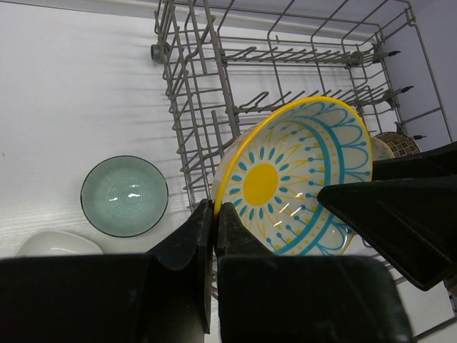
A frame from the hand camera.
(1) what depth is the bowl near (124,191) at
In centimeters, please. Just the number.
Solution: 41.6
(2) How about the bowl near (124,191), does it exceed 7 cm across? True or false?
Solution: True
